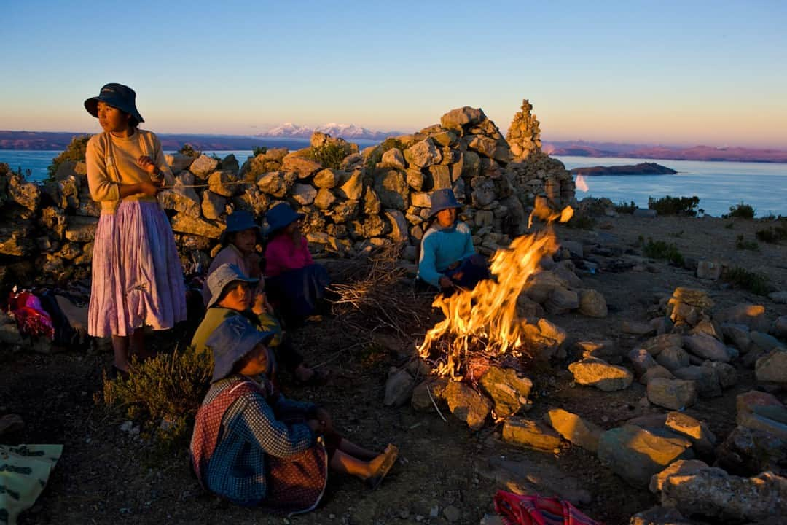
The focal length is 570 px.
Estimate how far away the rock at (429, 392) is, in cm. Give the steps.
Endpoints: (410, 402), (447, 402)
Physical span ≈ 30.2 cm
Span in pixels = 447 − 410 = 37 px
Distance = focal length × physical span / span in pixels = 570 × 30.2 / 37 = 465.2 cm
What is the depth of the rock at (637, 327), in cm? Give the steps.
Endpoints: (620, 327), (654, 329)
Physical span ≈ 36.7 cm
Span in pixels = √((654 − 620)² + (329 − 327)²) = 34 px
Distance = focal length × physical span / span in pixels = 570 × 36.7 / 34 = 615.3 cm
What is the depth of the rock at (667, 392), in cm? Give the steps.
Endpoints: (645, 392), (696, 396)
Physical span ≈ 40.3 cm
Span in pixels = √((696 − 645)² + (396 − 392)²) = 51 px
Distance = focal length × physical span / span in pixels = 570 × 40.3 / 51 = 450.4 cm
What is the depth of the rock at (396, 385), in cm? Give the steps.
Endpoints: (398, 369), (397, 406)
Physical span ≈ 31.5 cm
Span in pixels = √((398 − 397)² + (406 − 369)²) = 37 px
Distance = focal length × physical span / span in pixels = 570 × 31.5 / 37 = 485.3 cm
